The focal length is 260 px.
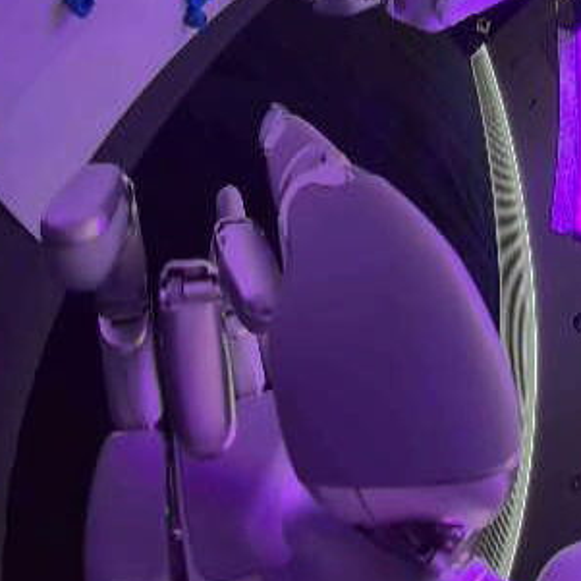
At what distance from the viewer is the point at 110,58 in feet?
0.47

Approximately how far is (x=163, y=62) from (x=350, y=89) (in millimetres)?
1004

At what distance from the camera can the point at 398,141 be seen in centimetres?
107.0

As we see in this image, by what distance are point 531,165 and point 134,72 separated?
2.18 metres

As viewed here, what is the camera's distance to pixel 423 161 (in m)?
1.13

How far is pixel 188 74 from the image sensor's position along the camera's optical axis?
1.038 ft

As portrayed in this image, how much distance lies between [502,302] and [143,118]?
5.888 feet

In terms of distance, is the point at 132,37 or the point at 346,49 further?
the point at 346,49

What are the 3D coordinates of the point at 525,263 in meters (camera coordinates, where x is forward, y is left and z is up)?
(1.188, -1.413, 0.071)

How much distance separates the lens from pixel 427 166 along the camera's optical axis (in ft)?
3.74

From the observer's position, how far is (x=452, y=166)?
4.158ft

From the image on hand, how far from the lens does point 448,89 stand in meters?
1.50

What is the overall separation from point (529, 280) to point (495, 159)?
0.91m

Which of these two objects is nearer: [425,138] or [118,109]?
[118,109]

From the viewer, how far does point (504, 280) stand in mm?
1293

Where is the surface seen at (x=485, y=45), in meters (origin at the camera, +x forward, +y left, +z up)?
(1.859, -2.200, 2.115)

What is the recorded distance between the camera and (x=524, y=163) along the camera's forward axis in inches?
51.79

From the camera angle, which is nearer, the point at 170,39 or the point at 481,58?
the point at 170,39

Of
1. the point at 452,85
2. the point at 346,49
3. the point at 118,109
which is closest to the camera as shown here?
the point at 118,109

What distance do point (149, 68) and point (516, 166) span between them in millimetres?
2195

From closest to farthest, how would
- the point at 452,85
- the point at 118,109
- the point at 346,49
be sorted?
the point at 118,109
the point at 346,49
the point at 452,85

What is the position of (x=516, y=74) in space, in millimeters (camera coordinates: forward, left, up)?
(1452, -2050, 1474)

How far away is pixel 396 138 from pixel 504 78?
1860 millimetres
